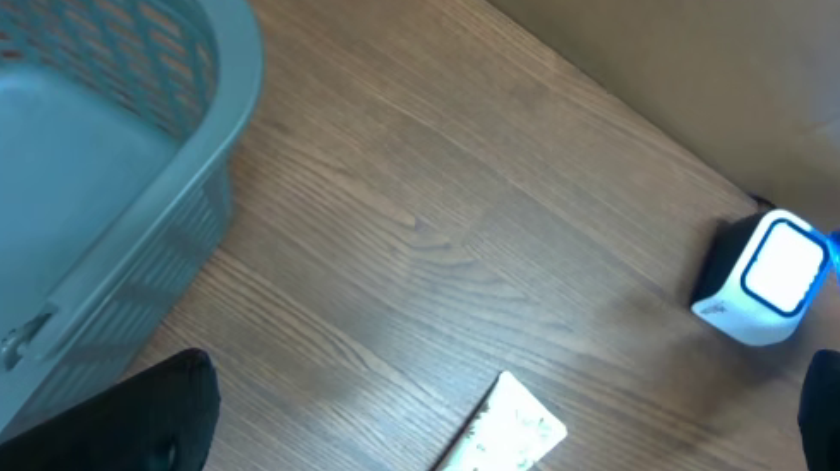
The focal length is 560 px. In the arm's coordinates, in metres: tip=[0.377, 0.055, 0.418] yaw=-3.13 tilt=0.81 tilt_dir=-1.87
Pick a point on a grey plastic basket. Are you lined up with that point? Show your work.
Grey plastic basket: pixel (88, 0)
Where the gripper would land if lowered vertically: (342, 362)
Gap right in the image ≈ -0.170 m
Gap up in the image ≈ 0.192 m
Image right, in the arm's axes = (cos(yaw), sin(yaw)) = (cos(-3.13), sin(-3.13)) = (-1.000, -0.012)
Image up, in the arm's axes = (-sin(yaw), cos(yaw)) = (0.012, -1.000)
Move = gap right × image right + gap up × image up = -0.170 × (-1.000, -0.012) + 0.192 × (0.012, -1.000) = (0.172, -0.190) m
Goal = tip + move = (0.377, 0.055) + (0.172, -0.190) = (0.549, -0.135) m
Distance to move = √(0.172² + (-0.190)²) = 0.256 m
Lined up (within 0.02 m)? 0.256 ≥ 0.02, so no
